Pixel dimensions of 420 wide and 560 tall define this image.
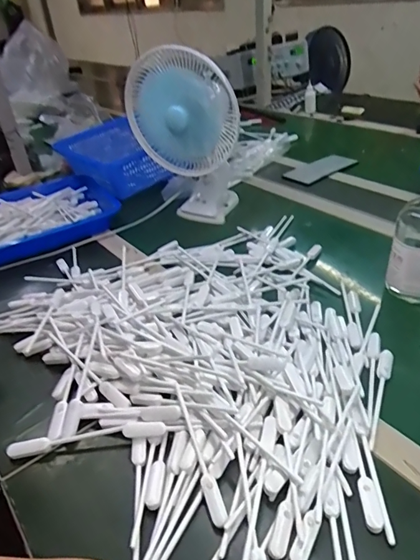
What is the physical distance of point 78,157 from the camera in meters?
1.054

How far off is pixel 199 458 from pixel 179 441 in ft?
0.087

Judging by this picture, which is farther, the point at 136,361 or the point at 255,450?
the point at 136,361

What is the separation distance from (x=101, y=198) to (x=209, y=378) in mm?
590

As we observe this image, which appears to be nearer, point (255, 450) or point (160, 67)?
point (255, 450)

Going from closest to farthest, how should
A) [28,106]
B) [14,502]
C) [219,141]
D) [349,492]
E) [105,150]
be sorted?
[349,492], [14,502], [219,141], [105,150], [28,106]

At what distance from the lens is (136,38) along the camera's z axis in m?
1.933

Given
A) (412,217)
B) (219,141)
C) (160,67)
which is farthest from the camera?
(219,141)

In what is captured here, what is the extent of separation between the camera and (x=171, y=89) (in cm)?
73.5

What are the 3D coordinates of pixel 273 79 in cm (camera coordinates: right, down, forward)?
(25.0, -78.5, 165.7)

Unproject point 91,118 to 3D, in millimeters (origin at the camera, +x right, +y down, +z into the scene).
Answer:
(-357, -486, 1271)

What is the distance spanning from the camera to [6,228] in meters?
0.847

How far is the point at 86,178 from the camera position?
1015 millimetres

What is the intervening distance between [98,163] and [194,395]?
853 mm

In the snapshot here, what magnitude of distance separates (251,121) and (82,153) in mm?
605

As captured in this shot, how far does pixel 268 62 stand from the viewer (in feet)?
5.038

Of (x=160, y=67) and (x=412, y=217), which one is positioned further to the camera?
(x=160, y=67)

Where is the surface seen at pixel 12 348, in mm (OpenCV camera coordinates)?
(-273, 94, 584)

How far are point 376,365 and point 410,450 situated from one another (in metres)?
0.108

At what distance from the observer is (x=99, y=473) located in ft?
1.440

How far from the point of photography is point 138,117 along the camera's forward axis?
2.542ft

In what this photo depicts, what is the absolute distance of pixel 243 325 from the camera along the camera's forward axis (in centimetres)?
56.3

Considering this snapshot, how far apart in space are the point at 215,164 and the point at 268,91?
0.923 meters
